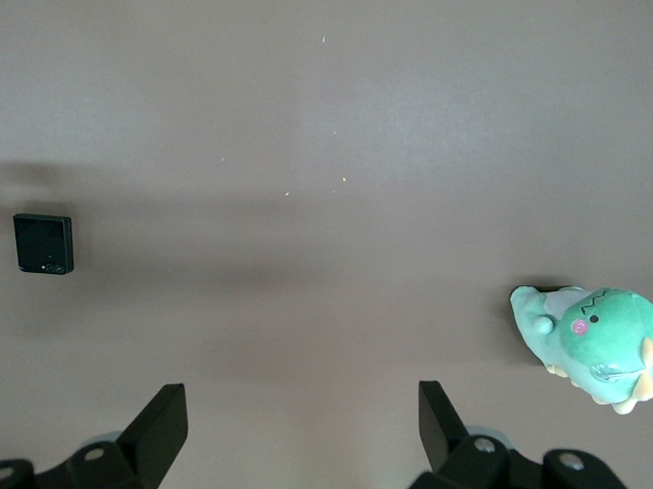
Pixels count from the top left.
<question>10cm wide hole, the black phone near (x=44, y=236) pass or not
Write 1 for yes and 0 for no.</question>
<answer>1</answer>
